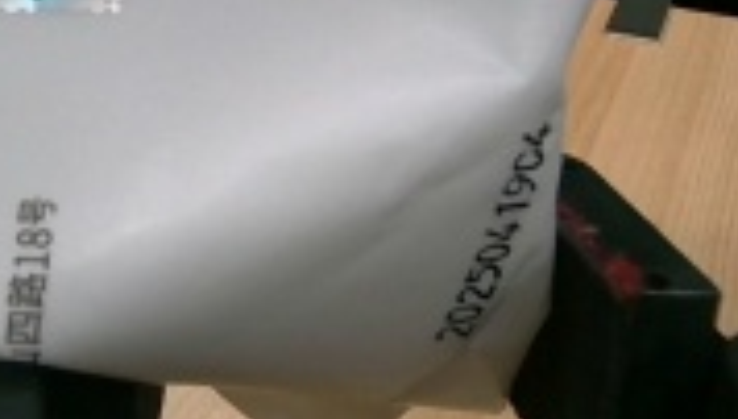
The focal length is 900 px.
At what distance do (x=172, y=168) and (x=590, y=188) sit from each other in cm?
4.5

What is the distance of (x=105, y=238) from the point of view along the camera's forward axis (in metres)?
0.063

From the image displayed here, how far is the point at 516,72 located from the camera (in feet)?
0.220

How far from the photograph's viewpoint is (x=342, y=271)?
6.7 cm

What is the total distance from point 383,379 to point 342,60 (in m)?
0.027

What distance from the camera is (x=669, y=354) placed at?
0.245ft

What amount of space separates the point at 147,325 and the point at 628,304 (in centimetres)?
3.7

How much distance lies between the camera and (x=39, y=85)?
0.220 feet

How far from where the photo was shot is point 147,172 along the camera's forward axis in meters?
0.064

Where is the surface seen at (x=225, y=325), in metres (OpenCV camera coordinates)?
(-0.011, 0.009, 0.066)

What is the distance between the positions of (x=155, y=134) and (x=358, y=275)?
0.72 inches

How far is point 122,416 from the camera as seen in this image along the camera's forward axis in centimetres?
7.1

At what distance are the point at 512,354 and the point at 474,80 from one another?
0.029 meters

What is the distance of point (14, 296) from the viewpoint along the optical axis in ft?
0.206

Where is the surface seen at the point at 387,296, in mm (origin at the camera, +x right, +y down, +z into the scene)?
(1, 7, 70)

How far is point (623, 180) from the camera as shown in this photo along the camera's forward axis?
0.297 m

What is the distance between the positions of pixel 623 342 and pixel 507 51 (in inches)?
0.97

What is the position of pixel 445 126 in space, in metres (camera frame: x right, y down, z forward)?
(0.005, -0.006, 0.065)
